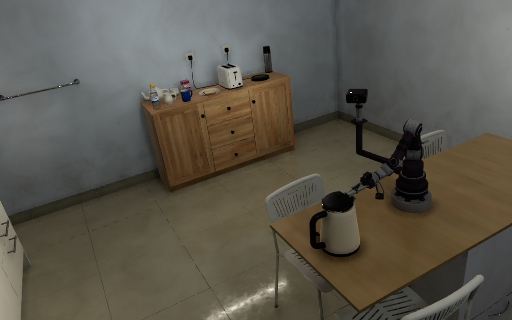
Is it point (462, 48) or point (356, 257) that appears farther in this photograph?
point (462, 48)

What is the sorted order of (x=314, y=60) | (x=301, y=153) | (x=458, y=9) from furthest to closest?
1. (x=314, y=60)
2. (x=301, y=153)
3. (x=458, y=9)

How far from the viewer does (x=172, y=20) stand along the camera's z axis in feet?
11.54

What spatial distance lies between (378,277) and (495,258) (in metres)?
0.61

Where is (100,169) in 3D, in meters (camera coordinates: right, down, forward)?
(-1.465, 0.089, 3.671)

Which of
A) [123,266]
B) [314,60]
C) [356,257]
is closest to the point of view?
[356,257]

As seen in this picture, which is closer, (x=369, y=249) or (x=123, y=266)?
(x=369, y=249)

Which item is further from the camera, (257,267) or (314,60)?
(314,60)

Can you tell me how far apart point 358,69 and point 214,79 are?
158.2 cm

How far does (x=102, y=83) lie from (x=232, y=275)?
205.3 cm

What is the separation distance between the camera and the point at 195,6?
3570 mm

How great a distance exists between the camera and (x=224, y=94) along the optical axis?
352.8 cm

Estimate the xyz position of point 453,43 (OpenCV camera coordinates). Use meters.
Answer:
(1.599, -0.943, 3.155)

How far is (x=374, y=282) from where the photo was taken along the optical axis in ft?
4.47

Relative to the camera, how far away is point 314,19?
4.20m

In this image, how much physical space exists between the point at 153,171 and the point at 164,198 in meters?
0.46

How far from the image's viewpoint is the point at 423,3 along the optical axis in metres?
3.29

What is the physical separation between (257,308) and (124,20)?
2.58m

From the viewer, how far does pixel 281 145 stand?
4040 millimetres

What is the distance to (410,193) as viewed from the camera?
167.6cm

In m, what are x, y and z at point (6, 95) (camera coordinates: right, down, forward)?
(-1.996, -0.516, 3.118)

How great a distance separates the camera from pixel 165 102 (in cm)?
342.5

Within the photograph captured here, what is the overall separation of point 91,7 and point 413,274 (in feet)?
10.17
